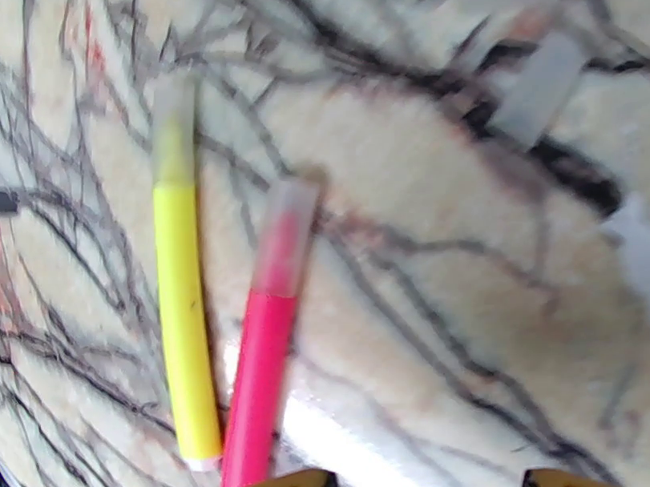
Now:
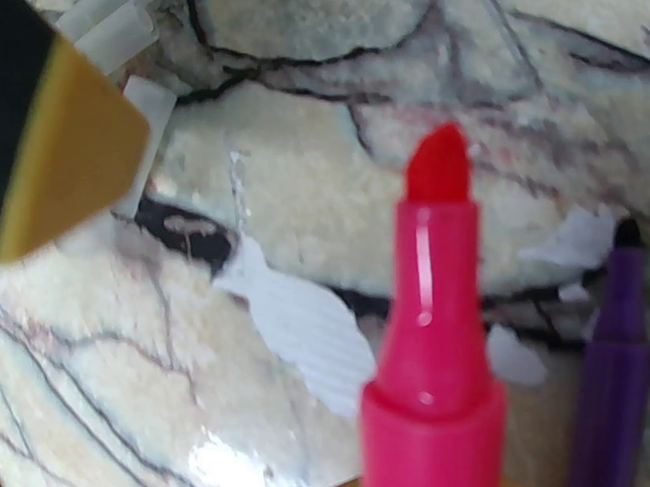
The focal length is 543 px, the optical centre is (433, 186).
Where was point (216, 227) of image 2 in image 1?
[607, 177]
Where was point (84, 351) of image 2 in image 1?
[429, 255]
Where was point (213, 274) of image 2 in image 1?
[605, 213]
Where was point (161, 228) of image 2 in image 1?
[552, 165]
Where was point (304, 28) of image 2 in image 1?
out of view
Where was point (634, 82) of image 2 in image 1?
out of view
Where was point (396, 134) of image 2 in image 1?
out of view
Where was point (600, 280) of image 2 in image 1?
out of view
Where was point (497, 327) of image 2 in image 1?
out of view
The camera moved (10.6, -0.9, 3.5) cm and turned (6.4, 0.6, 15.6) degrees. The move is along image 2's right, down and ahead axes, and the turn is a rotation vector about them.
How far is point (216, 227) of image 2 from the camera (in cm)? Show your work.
Match in image 1: (607, 177)
Lens distortion: too large to triangulate
Depth: about 12.6 cm
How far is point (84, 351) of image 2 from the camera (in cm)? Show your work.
Match in image 1: (429, 255)
Lens distortion: too large to triangulate
Depth: about 12.4 cm
